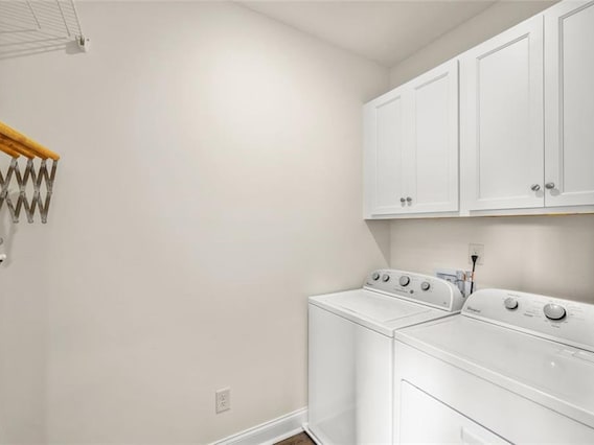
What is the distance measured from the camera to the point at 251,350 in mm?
1679

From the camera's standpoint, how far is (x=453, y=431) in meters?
1.07

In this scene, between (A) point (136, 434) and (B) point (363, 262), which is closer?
(A) point (136, 434)

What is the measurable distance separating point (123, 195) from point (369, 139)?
1.61 meters

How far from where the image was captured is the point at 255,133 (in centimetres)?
170

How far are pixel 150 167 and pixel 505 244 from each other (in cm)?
195

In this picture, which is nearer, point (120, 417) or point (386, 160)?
point (120, 417)

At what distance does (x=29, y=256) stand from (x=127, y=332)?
523 millimetres

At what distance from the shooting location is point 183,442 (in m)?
1.48

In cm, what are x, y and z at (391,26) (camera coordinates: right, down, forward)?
(59, -123, 186)

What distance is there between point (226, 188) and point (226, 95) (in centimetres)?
52

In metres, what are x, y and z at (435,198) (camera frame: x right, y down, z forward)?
(0.79, -0.13, 1.70)

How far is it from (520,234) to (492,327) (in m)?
0.56

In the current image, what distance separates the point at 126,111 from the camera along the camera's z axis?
133cm

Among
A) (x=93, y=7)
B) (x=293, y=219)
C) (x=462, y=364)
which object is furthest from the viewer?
(x=293, y=219)

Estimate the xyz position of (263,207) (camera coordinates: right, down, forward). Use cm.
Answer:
(-21, -9, 172)

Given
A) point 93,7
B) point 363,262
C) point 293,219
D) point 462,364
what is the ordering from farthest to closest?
point 363,262 → point 293,219 → point 93,7 → point 462,364

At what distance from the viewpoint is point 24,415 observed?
3.74ft

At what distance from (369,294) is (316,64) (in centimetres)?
159

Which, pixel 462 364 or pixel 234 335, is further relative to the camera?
pixel 234 335

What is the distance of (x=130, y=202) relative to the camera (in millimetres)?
1347

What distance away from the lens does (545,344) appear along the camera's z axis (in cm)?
122

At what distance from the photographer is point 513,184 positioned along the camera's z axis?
54.2 inches
